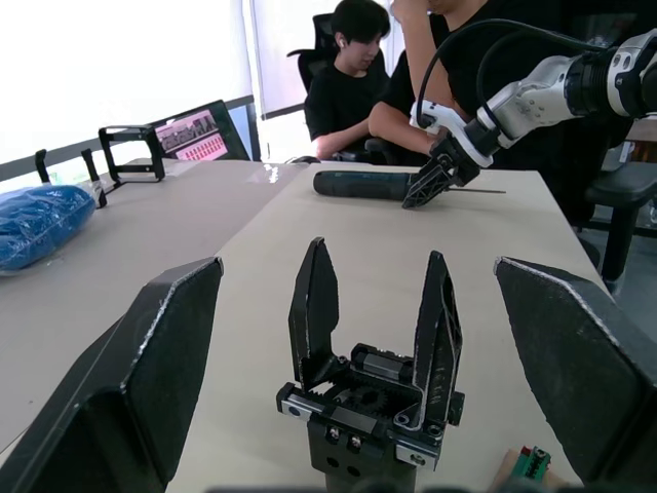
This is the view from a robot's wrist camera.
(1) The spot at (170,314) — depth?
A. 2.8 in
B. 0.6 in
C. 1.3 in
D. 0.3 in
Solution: A
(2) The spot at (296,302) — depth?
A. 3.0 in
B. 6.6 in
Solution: B
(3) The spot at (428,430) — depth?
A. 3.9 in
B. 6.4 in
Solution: B
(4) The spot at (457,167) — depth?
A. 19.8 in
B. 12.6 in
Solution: A
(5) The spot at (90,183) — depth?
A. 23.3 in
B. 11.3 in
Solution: A
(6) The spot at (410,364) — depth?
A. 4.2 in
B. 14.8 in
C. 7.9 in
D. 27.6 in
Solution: C
